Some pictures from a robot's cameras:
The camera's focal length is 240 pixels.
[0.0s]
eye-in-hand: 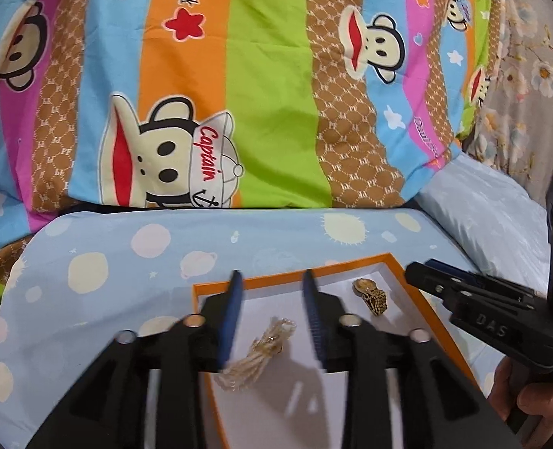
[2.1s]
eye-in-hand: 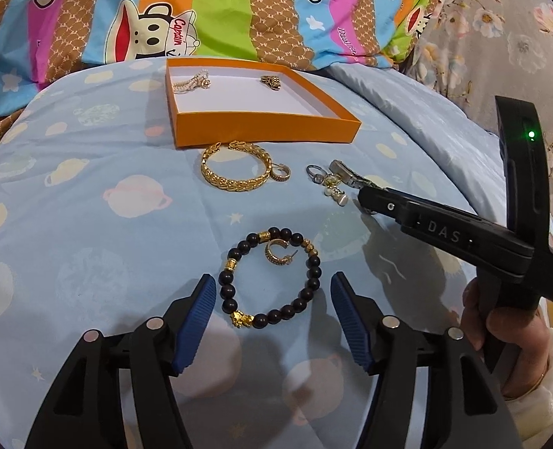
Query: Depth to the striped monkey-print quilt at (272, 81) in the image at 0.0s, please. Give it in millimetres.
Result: The striped monkey-print quilt at (272, 81) in the image at 0.0s sits about 315 millimeters away.
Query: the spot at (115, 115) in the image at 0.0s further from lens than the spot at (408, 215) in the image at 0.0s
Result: No.
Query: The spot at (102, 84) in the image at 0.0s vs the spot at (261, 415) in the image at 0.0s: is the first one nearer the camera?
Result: No.
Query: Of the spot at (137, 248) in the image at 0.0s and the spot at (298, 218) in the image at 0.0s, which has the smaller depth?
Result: The spot at (137, 248) in the image at 0.0s is the nearer one.
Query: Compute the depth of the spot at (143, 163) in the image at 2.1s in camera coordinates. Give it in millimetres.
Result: The camera is 162 millimeters from the spot at (143, 163) in the image at 2.1s.
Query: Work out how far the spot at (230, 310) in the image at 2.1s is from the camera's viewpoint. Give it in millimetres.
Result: That's 116 millimeters.
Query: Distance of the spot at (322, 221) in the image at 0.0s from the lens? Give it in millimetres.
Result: About 304 millimeters from the camera.
